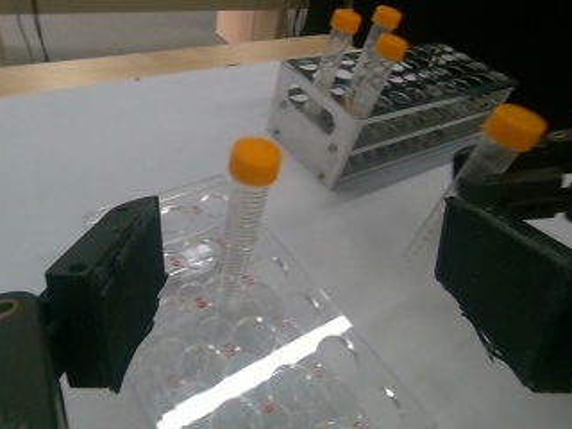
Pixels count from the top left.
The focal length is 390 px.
How far away from the viewer does the capped tube located at (497,145) sit? Reply in plain English.
The depth at the capped tube located at (497,145) is 6.8 inches.
Guess how far point (213,261) is from the lens. Reply in plain English.
The depth of point (213,261) is 7.0 inches.
Is point (40,67) less than 35 inches out from the lens? Write 1 for yes and 0 for no.
1
